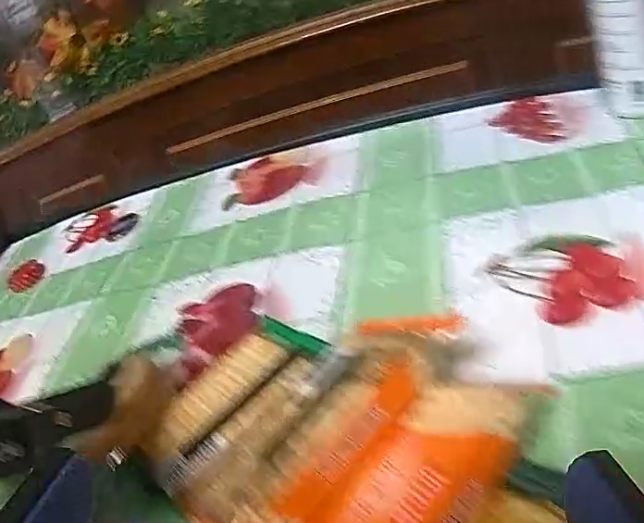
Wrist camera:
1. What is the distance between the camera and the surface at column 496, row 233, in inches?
12 inches
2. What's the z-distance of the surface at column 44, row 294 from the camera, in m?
0.46 metres
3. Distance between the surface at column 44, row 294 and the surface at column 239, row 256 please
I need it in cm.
20 centimetres
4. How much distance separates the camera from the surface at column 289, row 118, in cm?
117 centimetres
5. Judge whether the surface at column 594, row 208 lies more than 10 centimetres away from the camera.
Yes
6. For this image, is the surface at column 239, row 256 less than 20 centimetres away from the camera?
No
